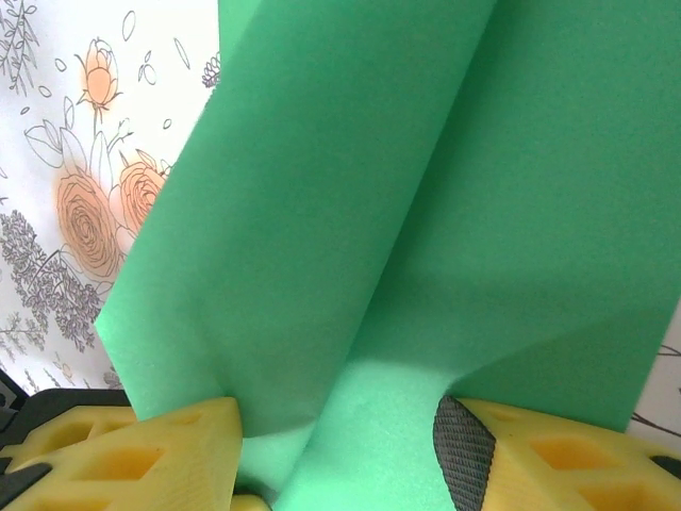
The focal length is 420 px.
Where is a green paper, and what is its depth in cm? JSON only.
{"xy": [247, 282], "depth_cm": 7.7}
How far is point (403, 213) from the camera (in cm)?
7.3
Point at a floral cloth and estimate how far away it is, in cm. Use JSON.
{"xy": [108, 82], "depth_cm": 12.2}
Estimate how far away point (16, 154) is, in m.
0.165
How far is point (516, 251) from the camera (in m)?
0.071
